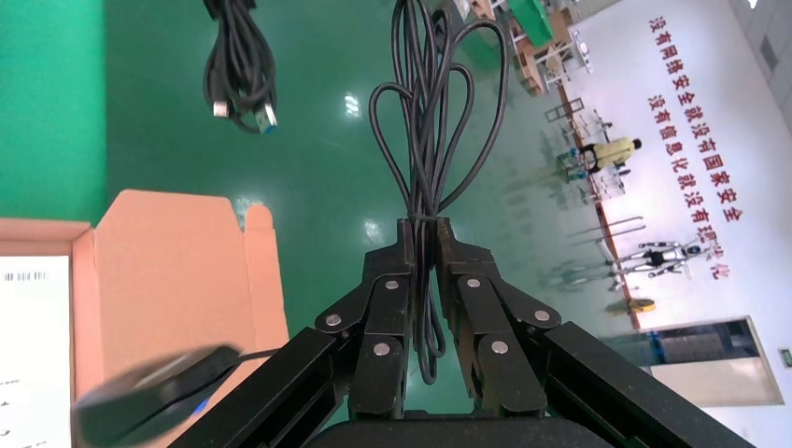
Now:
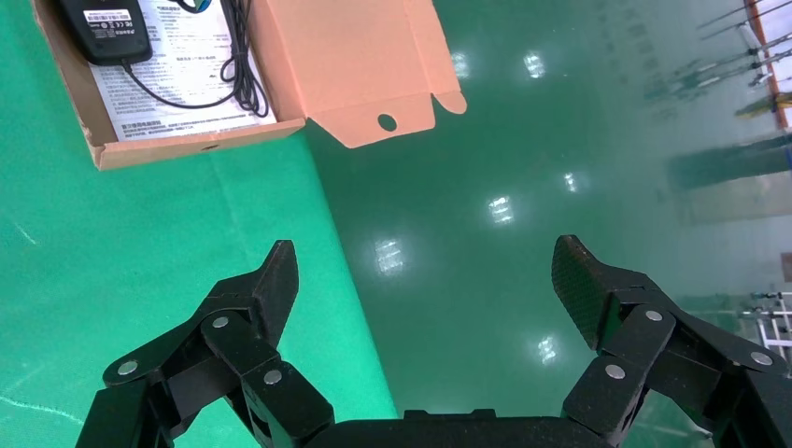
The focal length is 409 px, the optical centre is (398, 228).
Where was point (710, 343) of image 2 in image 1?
on the gripper
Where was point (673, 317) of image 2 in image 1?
on the gripper
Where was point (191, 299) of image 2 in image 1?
out of view
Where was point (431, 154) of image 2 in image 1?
hidden
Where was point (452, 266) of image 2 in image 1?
out of view
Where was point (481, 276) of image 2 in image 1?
out of view
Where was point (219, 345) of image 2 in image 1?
on the gripper
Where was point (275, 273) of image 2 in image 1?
on the gripper
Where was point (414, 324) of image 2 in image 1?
out of view
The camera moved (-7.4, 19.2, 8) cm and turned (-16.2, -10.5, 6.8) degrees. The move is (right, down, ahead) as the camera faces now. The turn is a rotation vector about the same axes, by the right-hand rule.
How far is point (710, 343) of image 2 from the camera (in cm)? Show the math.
Match in image 1: it moves with the camera, so can't triangulate
Depth by eye ~ 9.3 cm
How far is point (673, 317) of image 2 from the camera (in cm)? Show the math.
Match in image 1: it moves with the camera, so can't triangulate
Depth by eye ~ 9.8 cm
